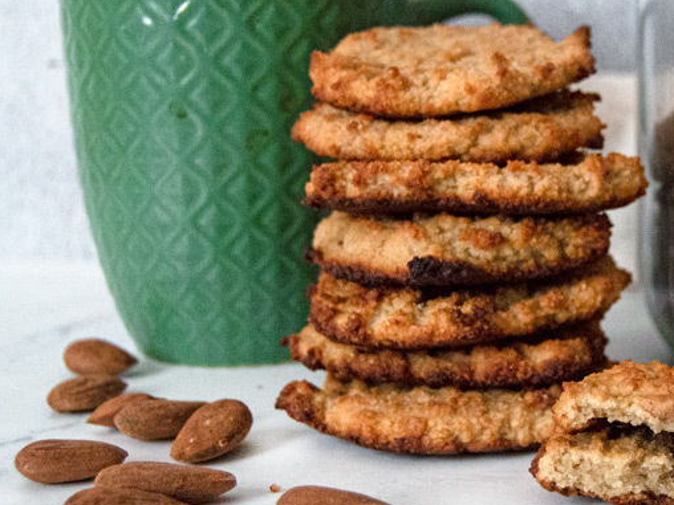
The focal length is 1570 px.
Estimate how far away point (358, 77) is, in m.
0.29
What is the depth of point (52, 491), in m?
0.28
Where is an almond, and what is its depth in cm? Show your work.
Pixel: (169, 480)
Edges: (97, 473), (235, 485)
Apparent span = sqrt((235 - 97)^2 + (485 - 473)^2) = 139 px
Physical span: about 2.3 cm
Distance from the camera = focal length * physical span / apparent span = 1570 * 2.3 / 139 = 26.0 cm
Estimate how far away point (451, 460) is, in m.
0.29
